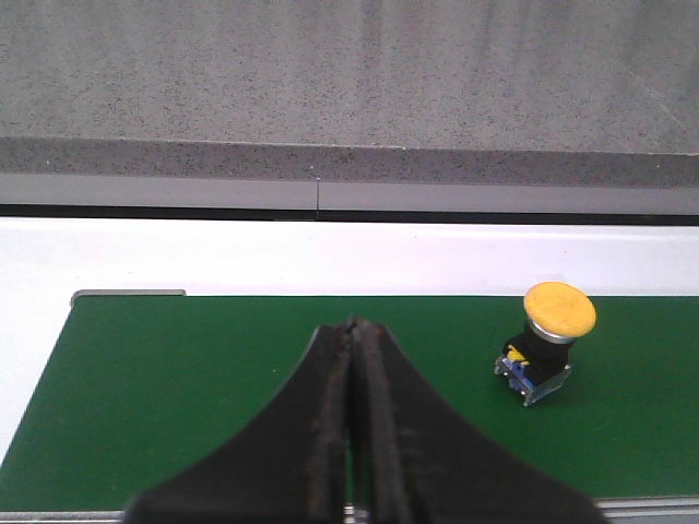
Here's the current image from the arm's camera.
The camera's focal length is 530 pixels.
range point (409, 233) to point (578, 473) (centimeters)	29.5
closer: point (638, 500) or point (237, 26)	point (638, 500)
3D distance between point (237, 26) and point (433, 342) (centimeters)	52.1
range offset point (409, 233) behind point (169, 474) (centimeters)	26.4
d(point (638, 500), point (169, 474)) (centimeters)	25.4
measured depth of point (608, 52) (centimeters)	69.8
distant one of point (578, 473), point (433, 342)	point (433, 342)
